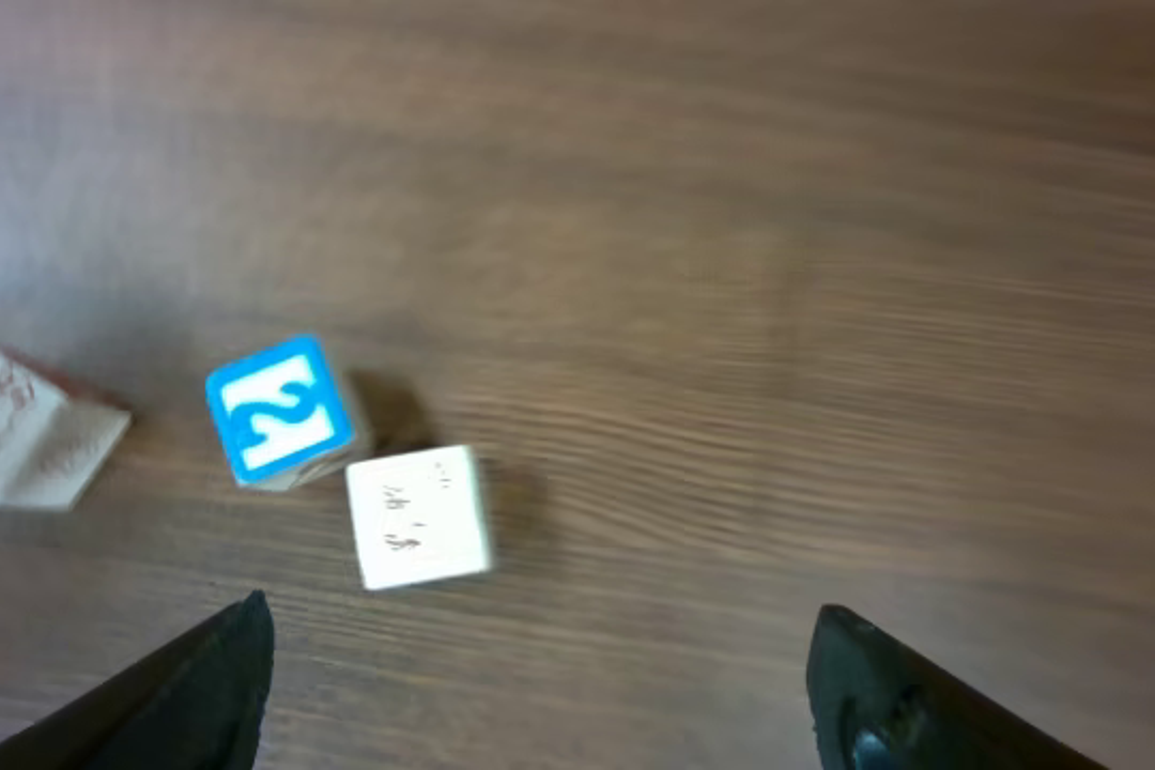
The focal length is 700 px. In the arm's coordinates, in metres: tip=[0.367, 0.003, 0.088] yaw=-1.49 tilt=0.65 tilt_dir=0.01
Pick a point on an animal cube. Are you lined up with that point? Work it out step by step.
Animal cube: at (13, 430)
Spot straight below the gripper: (521, 588)
Error right in the picture ≈ -0.122 m
Error up in the picture ≈ 0.037 m
Picture right, in the arm's axes = (cos(yaw), sin(yaw)) = (cos(-1.49), sin(-1.49)) = (0.081, -0.997)
Picture up, in the arm's axes = (-sin(yaw), cos(yaw)) = (0.997, 0.081)
Move = error right × picture right + error up × picture up = -0.122 × (0.081, -0.997) + 0.037 × (0.997, 0.081) = (0.027, 0.125) m
New position = tip + move = (0.367, 0.003) + (0.027, 0.125) = (0.394, 0.128) m
Distance to move = √(0.027² + 0.125²) = 0.128 m
Lined up (within 0.02 m)? 0.128 ≥ 0.02, so no
